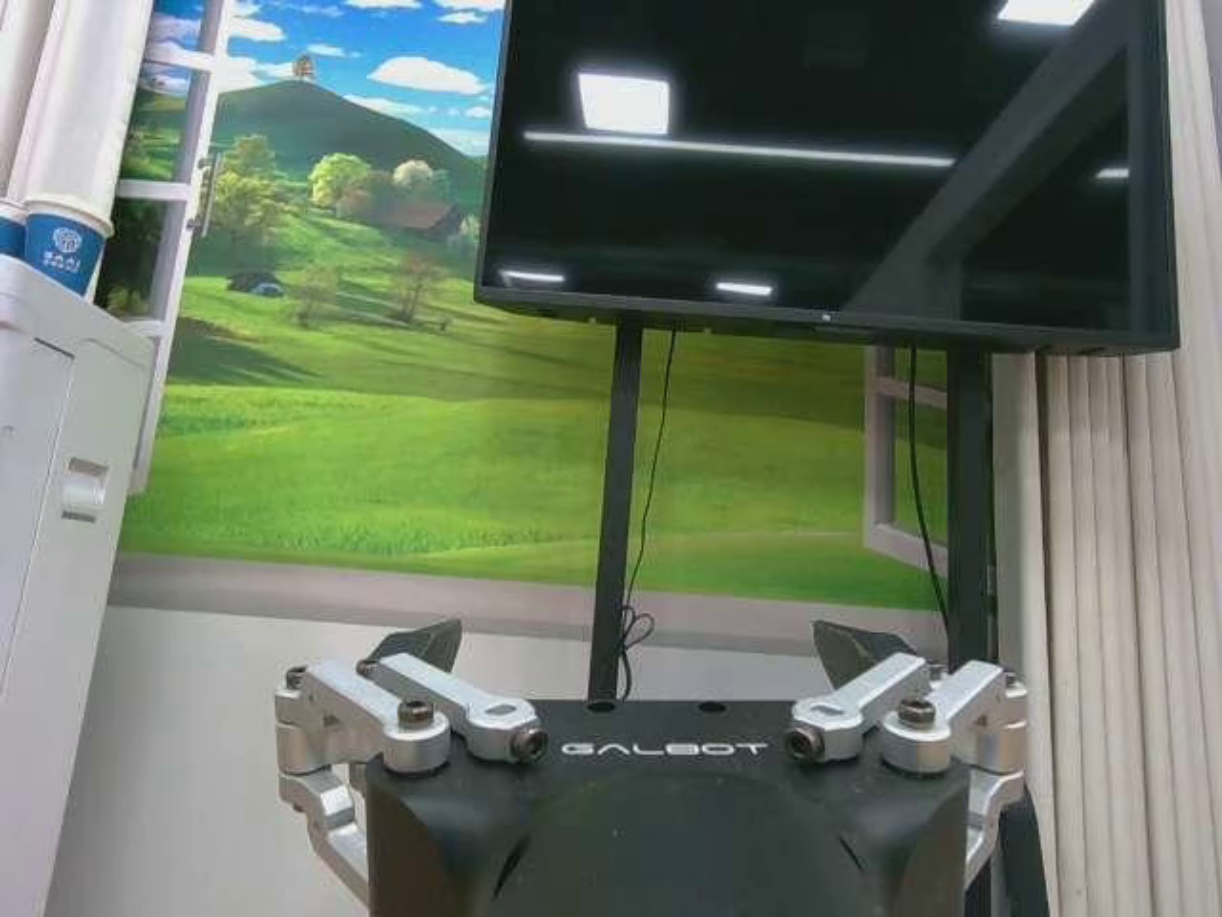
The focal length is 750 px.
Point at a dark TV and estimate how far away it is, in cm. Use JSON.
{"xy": [940, 172], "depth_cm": 104.1}
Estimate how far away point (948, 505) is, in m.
1.12
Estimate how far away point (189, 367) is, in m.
1.23
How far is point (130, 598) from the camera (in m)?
1.17
